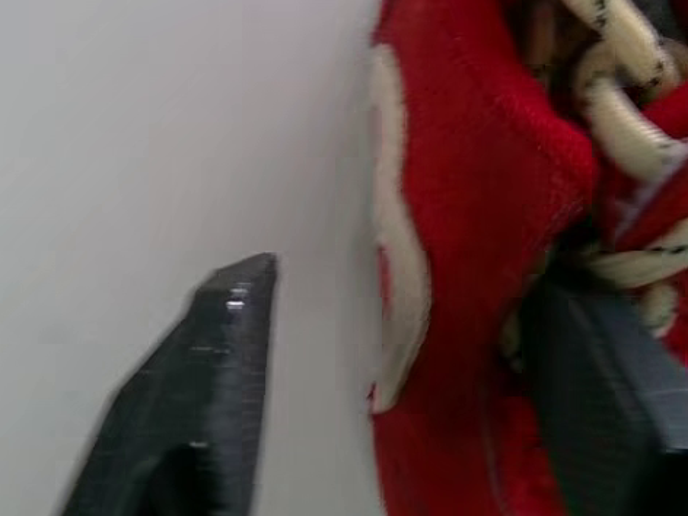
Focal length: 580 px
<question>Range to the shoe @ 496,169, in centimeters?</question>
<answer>6.9 centimeters</answer>
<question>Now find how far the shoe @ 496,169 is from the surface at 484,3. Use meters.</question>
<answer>0.020 meters</answer>
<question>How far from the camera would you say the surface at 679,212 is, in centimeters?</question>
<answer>6.9 centimeters</answer>
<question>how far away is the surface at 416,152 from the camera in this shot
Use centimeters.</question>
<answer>7.8 centimeters</answer>
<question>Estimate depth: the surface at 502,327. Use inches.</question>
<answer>3.3 inches</answer>
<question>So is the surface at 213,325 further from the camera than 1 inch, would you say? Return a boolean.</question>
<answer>True</answer>
